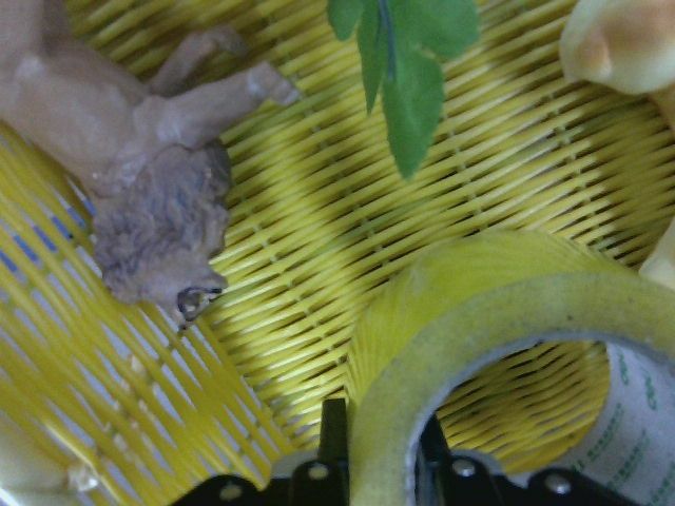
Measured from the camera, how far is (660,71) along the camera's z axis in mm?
127

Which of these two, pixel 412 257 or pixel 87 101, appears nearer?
pixel 87 101

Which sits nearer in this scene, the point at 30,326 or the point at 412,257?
the point at 30,326

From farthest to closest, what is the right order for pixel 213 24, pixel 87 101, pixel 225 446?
pixel 225 446, pixel 213 24, pixel 87 101

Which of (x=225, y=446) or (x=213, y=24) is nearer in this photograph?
(x=213, y=24)

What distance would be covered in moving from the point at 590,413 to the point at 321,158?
156mm

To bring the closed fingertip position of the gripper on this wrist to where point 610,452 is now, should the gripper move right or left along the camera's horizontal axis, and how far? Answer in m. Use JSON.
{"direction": "right", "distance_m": 0.079}

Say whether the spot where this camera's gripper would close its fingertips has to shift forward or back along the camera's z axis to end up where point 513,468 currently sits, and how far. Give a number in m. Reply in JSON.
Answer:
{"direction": "forward", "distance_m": 0.049}

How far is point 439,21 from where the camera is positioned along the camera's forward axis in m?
0.10

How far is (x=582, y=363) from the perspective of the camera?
0.647 ft

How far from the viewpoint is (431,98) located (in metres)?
0.11

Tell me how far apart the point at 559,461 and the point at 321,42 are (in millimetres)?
165

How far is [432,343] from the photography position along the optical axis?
119mm

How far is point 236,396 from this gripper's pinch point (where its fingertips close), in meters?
0.05

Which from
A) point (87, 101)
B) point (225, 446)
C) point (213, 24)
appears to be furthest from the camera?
point (225, 446)

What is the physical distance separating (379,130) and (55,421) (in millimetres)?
120

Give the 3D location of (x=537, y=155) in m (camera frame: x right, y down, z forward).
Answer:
(0.066, -0.033, 0.162)

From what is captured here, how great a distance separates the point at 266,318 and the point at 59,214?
0.234 ft

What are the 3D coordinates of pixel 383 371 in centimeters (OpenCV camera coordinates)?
(1.1, 2.9, 12.3)

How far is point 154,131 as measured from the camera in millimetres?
116

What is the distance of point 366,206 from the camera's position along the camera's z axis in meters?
0.16

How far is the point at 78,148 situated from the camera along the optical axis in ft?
0.38

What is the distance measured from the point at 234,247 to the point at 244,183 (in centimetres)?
2.1

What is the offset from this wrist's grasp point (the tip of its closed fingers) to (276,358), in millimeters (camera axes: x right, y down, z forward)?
(-34, -20, 16)

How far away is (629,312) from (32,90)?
151 millimetres

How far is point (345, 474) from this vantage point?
4.79 inches

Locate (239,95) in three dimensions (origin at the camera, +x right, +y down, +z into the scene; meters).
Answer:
(-0.023, -0.037, 0.115)
